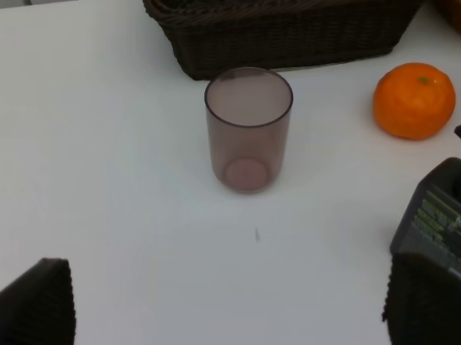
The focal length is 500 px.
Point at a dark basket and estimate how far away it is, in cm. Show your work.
Position in the image: (232, 7)
Opposite edges: (149, 13), (414, 13)
Apparent size = 414 - 149 = 265 px
Actual size ~ 26.7 cm
Depth = focal length * actual size / apparent size = 500 * 26.7 / 265 = 50.4 cm
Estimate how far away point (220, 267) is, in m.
0.411
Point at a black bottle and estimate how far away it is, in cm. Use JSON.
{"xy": [437, 229], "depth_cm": 34.7}
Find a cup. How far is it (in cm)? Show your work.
Position in the image: (248, 99)
Opposite edges: (248, 68), (248, 191)
Apparent size = 191 - 68 = 123 px
Actual size ~ 10.9 cm
Depth = focal length * actual size / apparent size = 500 * 10.9 / 123 = 44.3 cm
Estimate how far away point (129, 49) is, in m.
0.597
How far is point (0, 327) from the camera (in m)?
0.084
